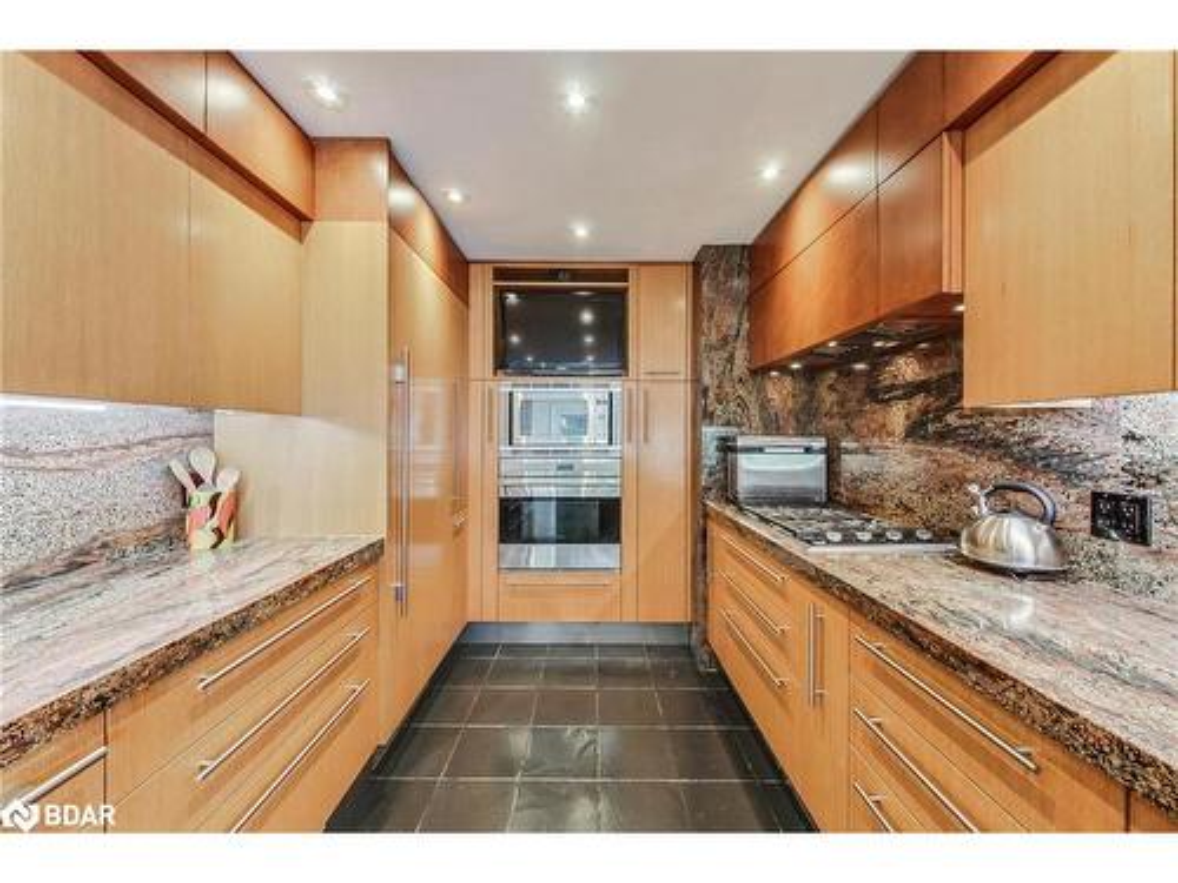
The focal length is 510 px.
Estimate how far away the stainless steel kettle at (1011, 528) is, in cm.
130.1
